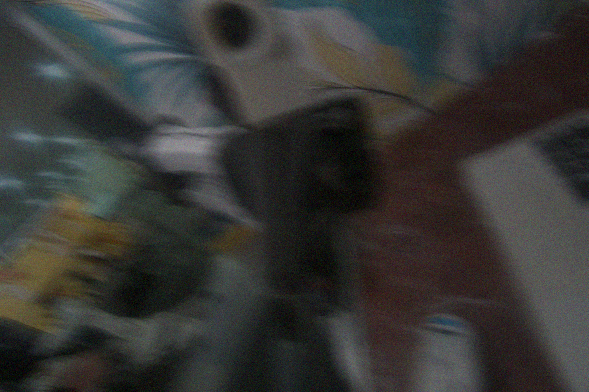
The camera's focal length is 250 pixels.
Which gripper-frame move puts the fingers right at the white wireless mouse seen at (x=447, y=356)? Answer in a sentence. The displacement from the fingertips to the white wireless mouse seen at (x=447, y=356) in the end-effector frame is 19.0 cm right, 23.5 cm down and 11.2 cm forward.
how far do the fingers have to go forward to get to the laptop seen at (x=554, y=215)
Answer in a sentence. Along the gripper's pointing direction, the laptop seen at (x=554, y=215) lies ahead of the fingertips by 19.8 cm.
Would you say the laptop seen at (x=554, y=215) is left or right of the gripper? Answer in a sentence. Measured against the claw, the laptop seen at (x=554, y=215) lies right.
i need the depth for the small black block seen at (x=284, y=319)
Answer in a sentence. The camera is separated from the small black block seen at (x=284, y=319) by 8.5 cm.
